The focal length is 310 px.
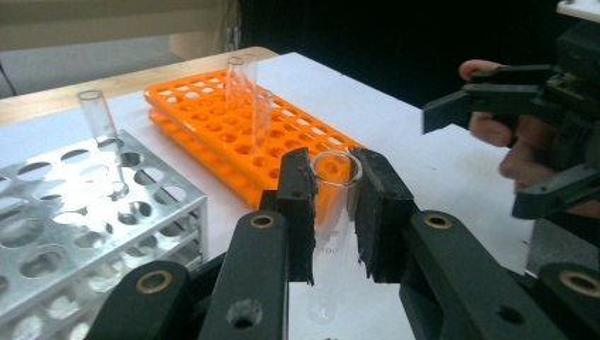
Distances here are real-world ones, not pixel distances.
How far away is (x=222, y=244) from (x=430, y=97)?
3.298ft

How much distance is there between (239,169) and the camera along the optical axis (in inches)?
10.78

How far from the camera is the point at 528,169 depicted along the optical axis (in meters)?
0.232

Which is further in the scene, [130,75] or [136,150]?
[130,75]

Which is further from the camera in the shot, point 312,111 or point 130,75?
point 130,75

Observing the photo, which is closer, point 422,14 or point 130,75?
point 130,75

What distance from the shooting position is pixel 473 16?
88.3cm

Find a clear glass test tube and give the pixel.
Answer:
(330,213)

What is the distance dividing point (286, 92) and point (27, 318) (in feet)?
1.376

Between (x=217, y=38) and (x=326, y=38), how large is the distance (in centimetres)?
80.9

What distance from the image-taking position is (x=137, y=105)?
15.77 inches

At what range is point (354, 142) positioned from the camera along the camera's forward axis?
0.329 metres

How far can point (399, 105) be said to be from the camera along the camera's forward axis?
0.533 m

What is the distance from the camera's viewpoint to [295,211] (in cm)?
8.0

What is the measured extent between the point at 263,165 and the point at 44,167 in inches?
6.17

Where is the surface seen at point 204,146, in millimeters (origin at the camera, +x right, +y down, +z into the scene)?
(-93, -23, 299)

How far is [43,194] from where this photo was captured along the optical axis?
0.180 m

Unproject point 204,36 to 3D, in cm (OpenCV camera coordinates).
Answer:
(-54.5, -76.6, 174.8)
